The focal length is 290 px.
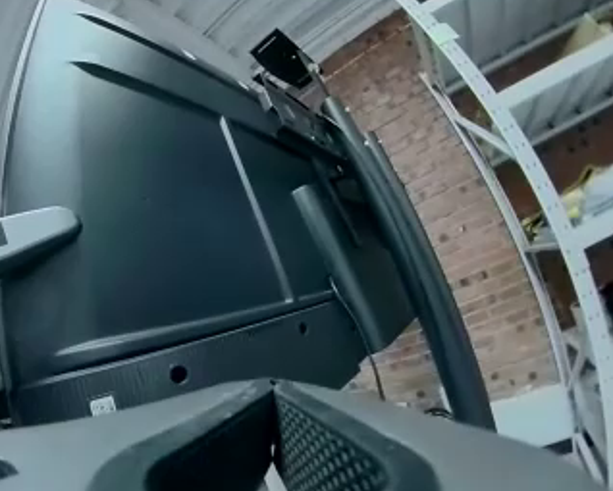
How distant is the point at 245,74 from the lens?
6.329 ft

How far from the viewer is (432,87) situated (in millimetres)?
1321

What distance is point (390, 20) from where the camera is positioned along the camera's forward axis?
1.49 m

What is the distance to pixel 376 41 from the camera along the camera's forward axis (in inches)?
60.23

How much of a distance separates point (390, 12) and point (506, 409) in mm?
2241

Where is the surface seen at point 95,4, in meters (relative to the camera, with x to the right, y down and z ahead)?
(-0.962, -1.153, 0.916)

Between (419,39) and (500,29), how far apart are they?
15.03 inches

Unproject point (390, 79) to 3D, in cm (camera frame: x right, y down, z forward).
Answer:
(48.8, -92.8, 150.0)

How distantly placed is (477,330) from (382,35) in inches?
66.86

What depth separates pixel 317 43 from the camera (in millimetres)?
1573

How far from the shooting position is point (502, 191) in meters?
1.18

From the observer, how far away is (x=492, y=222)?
125.7 cm

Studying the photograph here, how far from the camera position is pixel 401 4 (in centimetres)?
82.0

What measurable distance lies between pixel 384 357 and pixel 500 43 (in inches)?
63.87

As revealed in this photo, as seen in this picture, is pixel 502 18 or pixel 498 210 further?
pixel 498 210

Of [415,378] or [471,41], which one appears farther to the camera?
[415,378]

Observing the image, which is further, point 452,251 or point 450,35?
point 452,251

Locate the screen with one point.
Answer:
(143, 189)
